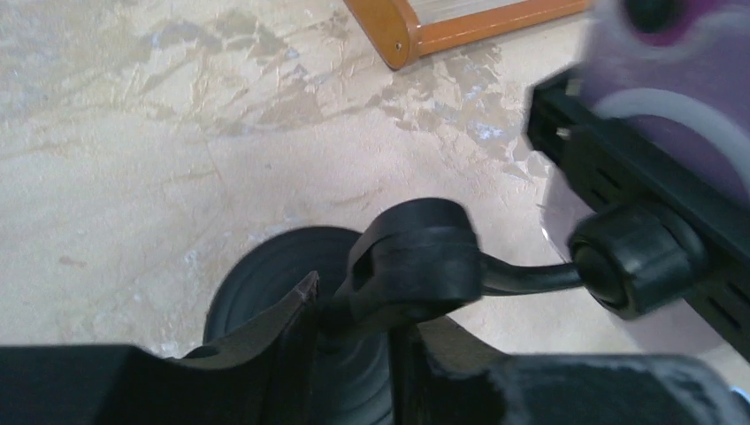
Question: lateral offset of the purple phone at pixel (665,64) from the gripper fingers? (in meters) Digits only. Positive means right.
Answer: +0.069

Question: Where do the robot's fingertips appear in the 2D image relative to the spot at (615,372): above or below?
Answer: above

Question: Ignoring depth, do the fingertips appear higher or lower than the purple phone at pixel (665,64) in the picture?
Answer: lower

